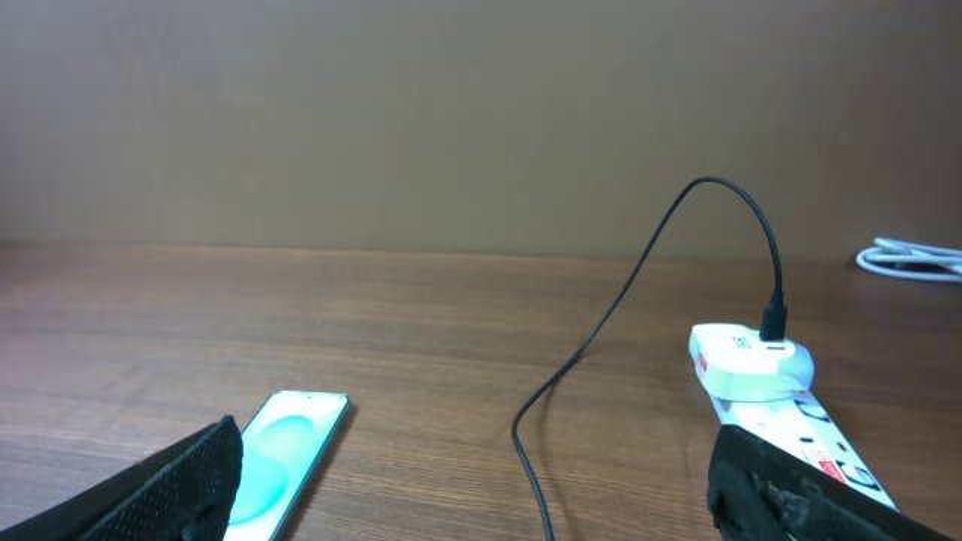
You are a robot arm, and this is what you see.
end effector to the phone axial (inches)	7.8
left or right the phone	left
